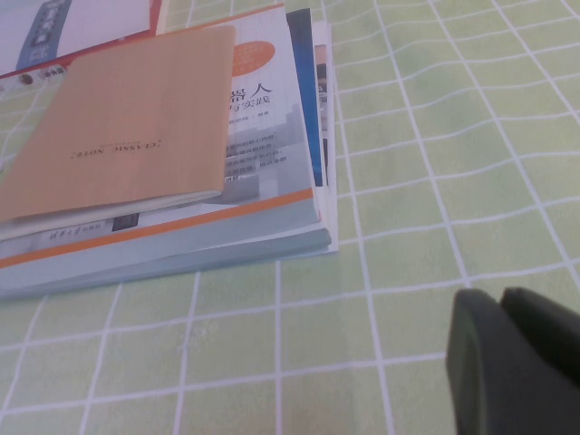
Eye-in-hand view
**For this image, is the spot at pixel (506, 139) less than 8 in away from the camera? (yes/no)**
No

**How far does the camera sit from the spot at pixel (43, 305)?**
That's 13.2 in.

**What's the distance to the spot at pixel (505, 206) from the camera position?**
Around 11.8 in.

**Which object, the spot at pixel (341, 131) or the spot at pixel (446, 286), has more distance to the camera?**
The spot at pixel (341, 131) is more distant.

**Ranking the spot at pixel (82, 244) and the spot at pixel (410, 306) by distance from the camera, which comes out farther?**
Probably the spot at pixel (82, 244).

